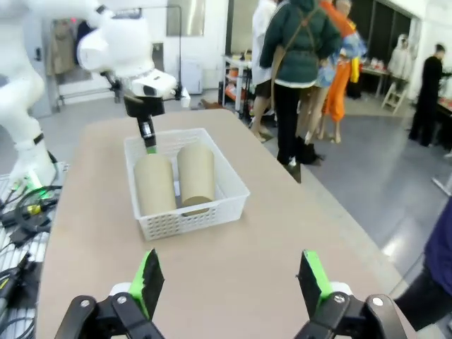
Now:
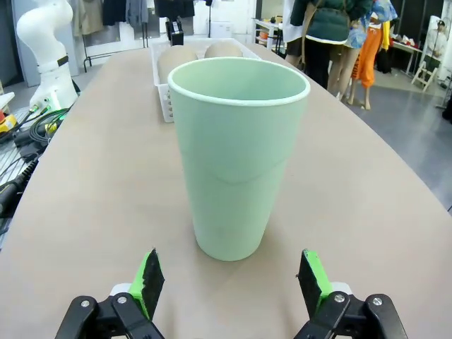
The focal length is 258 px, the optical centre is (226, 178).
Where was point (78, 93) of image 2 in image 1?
[56, 166]
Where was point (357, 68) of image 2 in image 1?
[327, 103]
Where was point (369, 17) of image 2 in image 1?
[337, 54]
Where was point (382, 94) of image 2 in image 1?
[352, 123]
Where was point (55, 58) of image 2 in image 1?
[31, 137]
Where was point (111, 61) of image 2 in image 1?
[85, 139]
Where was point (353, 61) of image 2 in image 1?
[322, 100]
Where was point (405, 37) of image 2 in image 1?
[373, 60]
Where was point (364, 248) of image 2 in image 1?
out of view
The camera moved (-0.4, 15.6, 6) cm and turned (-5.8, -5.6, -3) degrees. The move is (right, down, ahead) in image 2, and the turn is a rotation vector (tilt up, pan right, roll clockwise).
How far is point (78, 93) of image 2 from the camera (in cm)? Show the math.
Match in image 1: (56, 166)
Lens distortion: too large to triangulate
Estimated depth ≈ 85.1 cm
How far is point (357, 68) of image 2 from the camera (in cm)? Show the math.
Match in image 1: (327, 103)
Lens distortion: too large to triangulate
Estimated depth ≈ 232.5 cm
